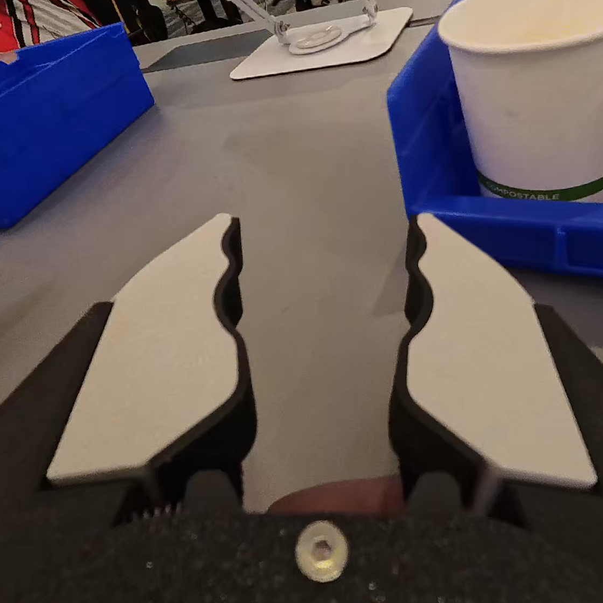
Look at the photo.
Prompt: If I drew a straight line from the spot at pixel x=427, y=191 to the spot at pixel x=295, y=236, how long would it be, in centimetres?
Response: 11.3 centimetres.

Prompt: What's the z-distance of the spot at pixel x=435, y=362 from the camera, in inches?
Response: 3.1 inches.

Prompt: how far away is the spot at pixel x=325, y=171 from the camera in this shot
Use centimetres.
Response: 33.8 centimetres.

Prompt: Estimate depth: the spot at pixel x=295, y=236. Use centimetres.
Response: 29.5 centimetres.

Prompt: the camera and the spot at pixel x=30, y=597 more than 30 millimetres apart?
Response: Yes.

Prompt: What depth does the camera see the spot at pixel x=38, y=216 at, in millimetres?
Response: 449 millimetres.

